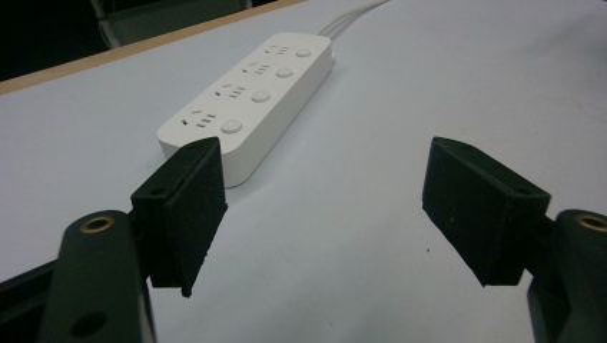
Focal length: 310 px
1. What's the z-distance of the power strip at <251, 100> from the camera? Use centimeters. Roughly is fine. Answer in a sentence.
I'd say 25 cm.
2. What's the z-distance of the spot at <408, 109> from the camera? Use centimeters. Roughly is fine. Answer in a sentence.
I'd say 28 cm.
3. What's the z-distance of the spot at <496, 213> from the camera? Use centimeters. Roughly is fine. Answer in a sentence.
I'd say 8 cm.
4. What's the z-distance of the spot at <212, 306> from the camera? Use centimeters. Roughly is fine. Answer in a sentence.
I'd say 16 cm.
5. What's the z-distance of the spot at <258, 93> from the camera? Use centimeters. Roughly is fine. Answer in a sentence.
I'd say 25 cm.
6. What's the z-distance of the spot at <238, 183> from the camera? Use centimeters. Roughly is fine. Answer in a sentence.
I'd say 22 cm.
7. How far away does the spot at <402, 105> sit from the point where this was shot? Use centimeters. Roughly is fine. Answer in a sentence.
That's 28 cm.
